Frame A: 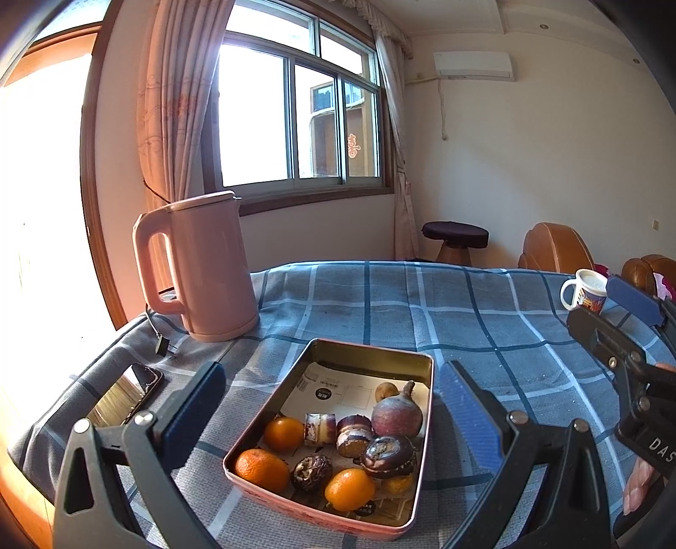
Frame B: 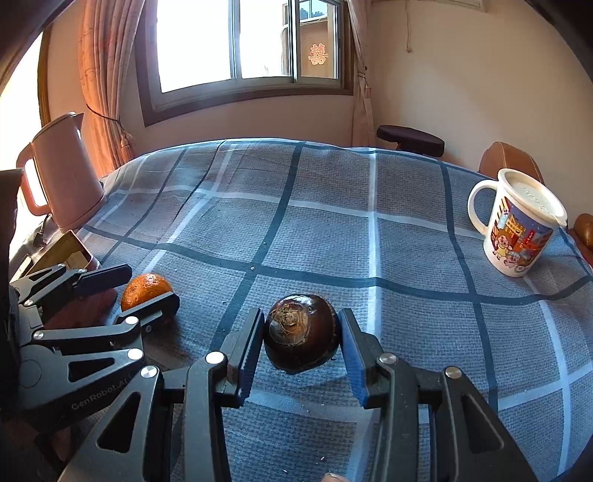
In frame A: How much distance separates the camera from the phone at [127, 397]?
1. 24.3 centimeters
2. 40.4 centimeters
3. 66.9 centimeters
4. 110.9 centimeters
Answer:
1.
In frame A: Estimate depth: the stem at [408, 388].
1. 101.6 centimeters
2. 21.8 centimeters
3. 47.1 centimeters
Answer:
2.
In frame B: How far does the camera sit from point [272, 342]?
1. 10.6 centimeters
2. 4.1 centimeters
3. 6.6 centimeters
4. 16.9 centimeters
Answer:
1.
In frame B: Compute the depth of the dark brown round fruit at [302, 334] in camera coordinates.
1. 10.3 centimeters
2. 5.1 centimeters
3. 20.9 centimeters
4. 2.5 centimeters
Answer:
1.
